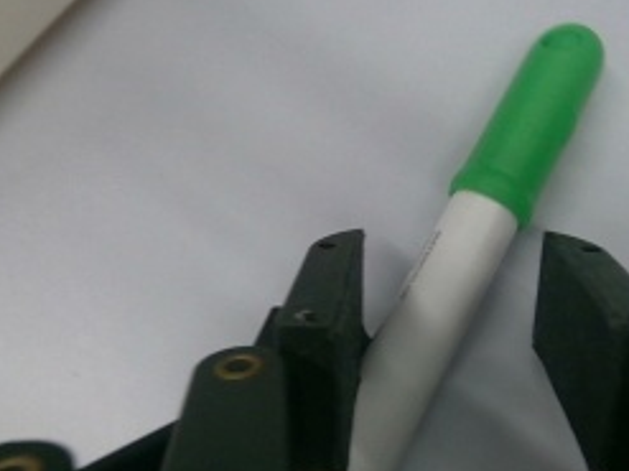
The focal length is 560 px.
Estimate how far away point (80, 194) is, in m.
0.122
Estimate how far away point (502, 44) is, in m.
0.133
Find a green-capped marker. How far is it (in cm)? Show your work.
Position in the image: (502, 171)
Edge pixels: (503, 102), (569, 134)
Apparent size = sqrt((569 - 503)^2 + (134 - 102)^2) = 73 px
Actual size: about 1.5 cm
Depth = focal length * actual size / apparent size = 560 * 1.5 / 73 = 11.5 cm
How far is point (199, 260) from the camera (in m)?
0.118
